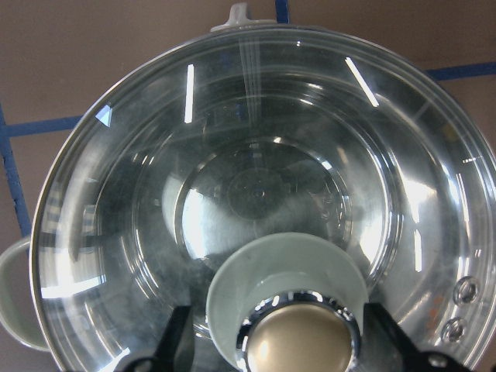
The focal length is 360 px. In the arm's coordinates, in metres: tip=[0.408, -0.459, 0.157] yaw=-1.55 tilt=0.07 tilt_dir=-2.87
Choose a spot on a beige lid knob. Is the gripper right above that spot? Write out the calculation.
Beige lid knob: pixel (300, 337)
Spot straight below the gripper: (262, 235)
Error right in the picture ≈ 0.005 m
Error up in the picture ≈ 0.014 m (as if seen from straight overhead; perspective puts the point's pixel below the landing spot)
Picture right, in the arm's axes = (cos(yaw), sin(yaw)) = (cos(-1.55), sin(-1.55)) = (0.021, -1.000)
Picture up, in the arm's axes = (-sin(yaw), cos(yaw)) = (1.000, 0.021)
Move = error right × picture right + error up × picture up = 0.005 × (0.021, -1.000) + 0.014 × (1.000, 0.021) = (0.014, -0.005) m
New position = tip + move = (0.408, -0.459) + (0.014, -0.005) = (0.422, -0.464) m
Length of the move = √(0.014² + (-0.005)²) = 0.015 m
Lined up (within 0.02 m)? 0.015 < 0.02, so yes
